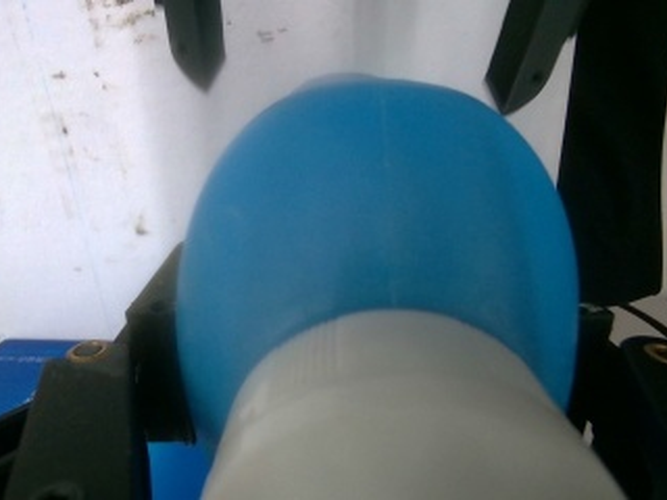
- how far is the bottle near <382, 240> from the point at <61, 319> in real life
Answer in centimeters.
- It's about 32.0 centimeters.
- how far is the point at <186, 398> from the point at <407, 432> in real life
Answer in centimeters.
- It's about 5.6 centimeters.
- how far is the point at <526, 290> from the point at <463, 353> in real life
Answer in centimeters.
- It's about 2.3 centimeters.
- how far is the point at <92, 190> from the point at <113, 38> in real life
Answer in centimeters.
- It's about 9.3 centimeters.
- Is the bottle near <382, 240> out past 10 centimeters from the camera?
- no
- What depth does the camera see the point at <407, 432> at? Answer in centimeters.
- Estimated at 5.2 centimeters.
